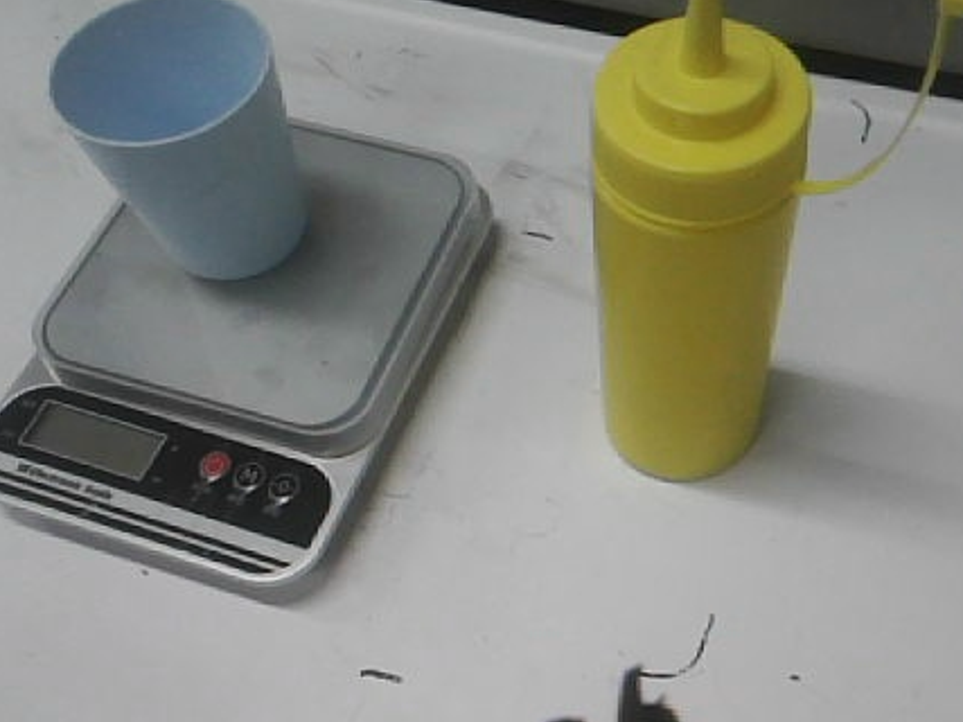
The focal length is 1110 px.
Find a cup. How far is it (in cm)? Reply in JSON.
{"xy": [165, 84], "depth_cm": 41.3}
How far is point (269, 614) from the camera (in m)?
0.41
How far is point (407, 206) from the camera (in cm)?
45.6
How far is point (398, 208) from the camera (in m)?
0.46
